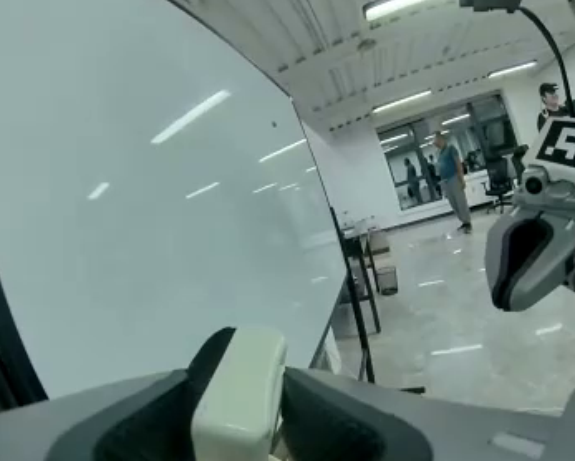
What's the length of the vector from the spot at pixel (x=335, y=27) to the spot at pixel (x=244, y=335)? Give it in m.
About 3.060 m

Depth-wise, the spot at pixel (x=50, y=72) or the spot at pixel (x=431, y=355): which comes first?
The spot at pixel (x=50, y=72)

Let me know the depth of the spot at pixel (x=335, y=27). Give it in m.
About 2.240 m

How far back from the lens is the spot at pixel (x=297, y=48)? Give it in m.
About 2.430 m

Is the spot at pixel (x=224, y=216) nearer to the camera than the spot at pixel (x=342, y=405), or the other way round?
The spot at pixel (x=342, y=405)

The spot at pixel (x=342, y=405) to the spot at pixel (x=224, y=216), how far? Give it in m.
About 0.355 m

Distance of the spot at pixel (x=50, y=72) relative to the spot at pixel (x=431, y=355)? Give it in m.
About 2.172 m

